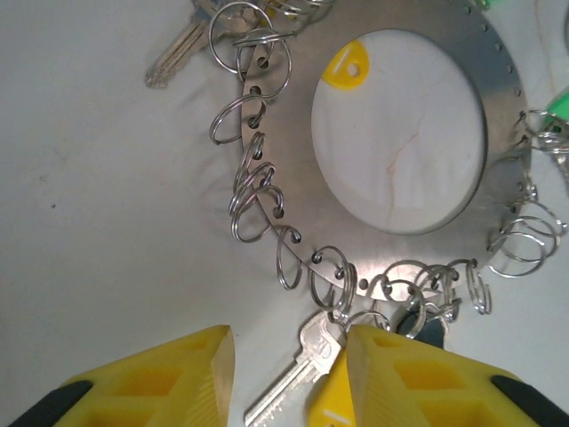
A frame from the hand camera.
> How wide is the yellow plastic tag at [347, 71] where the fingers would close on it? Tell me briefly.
1.5 cm
